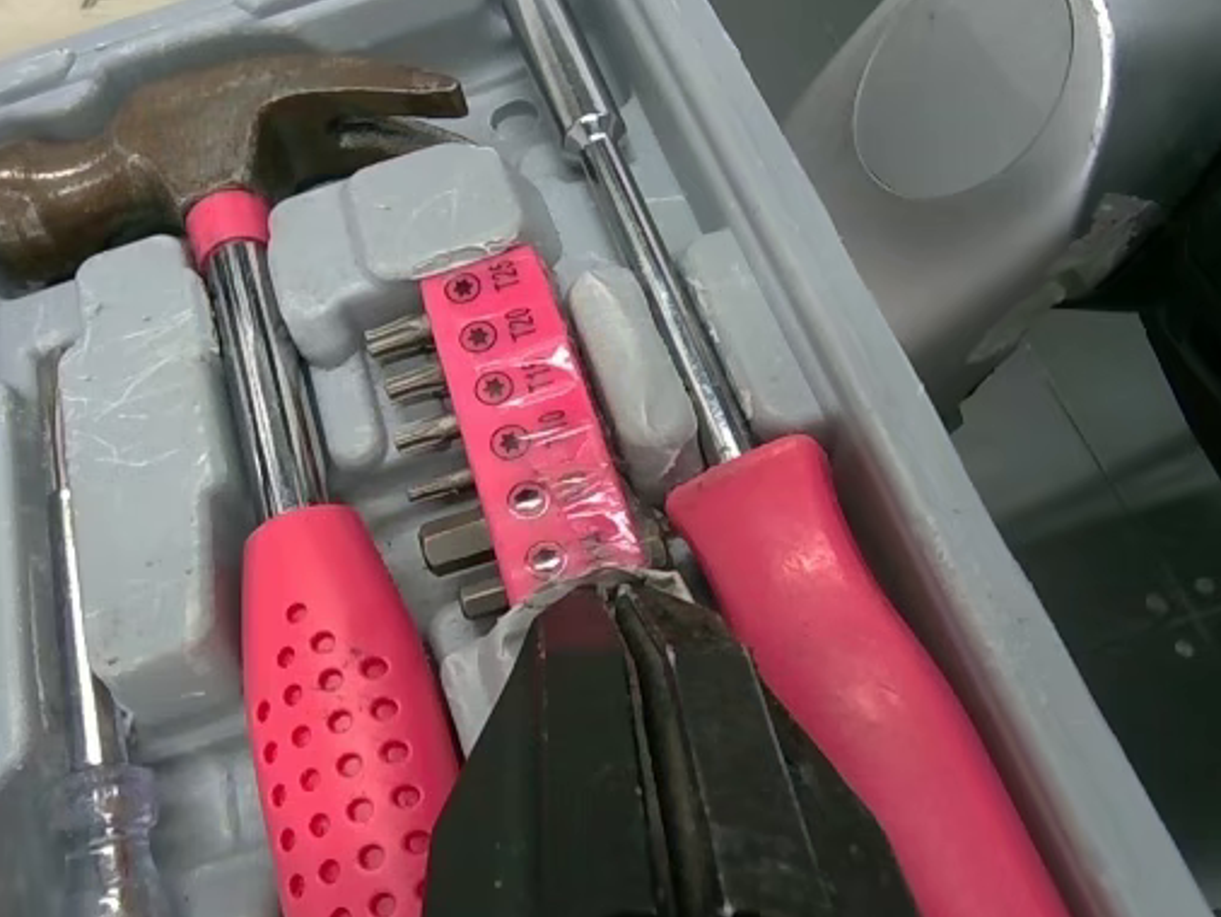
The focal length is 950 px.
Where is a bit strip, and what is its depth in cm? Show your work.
Position in the image: (522, 423)
Edge pixels: (464, 441), (593, 401)
Size in pixels = sqrt((593 - 464)^2 + (441 - 401)^2) = 135 px
Real size: about 1.6 cm
Depth = focal length * real size / size in pixels = 950 * 1.6 / 135 = 11.3 cm
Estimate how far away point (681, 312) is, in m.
0.124
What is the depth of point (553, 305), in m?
0.120
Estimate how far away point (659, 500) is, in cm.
11.7
